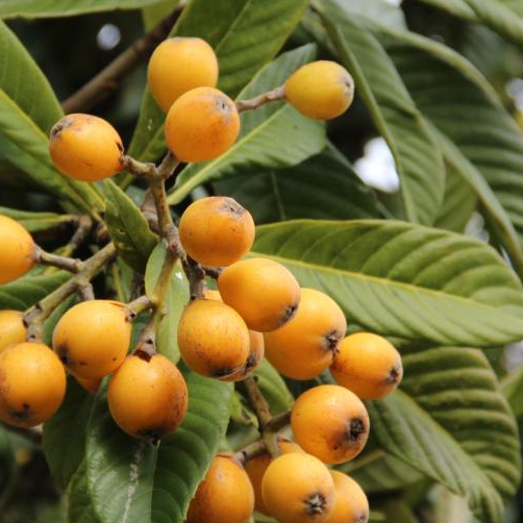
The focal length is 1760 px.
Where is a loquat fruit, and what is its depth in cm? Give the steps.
Location: (306, 338)
Edge pixels: (282, 373), (332, 299)
Apparent span = √((332 − 282)² + (373 − 299)²) = 89 px
True span ≈ 3.6 cm
Depth = focal length × true span / apparent span = 1760 × 3.6 / 89 = 71.2 cm
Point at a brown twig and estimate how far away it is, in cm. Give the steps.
Location: (120, 67)
Edge pixels: (66, 111), (181, 11)
Apparent span = √((181 − 66)² + (111 − 11)²) = 152 px
True span ≈ 7.8 cm
Depth = focal length × true span / apparent span = 1760 × 7.8 / 152 = 90.3 cm
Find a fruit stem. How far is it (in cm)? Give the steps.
Location: (66, 291)
Edge pixels: (26, 329), (115, 246)
Apparent span = √((115 − 26)² + (329 − 246)²) = 122 px
True span ≈ 5.0 cm
Depth = focal length × true span / apparent span = 1760 × 5.0 / 122 = 72.1 cm
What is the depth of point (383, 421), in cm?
81.9
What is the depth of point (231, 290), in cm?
68.6
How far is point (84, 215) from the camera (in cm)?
81.8
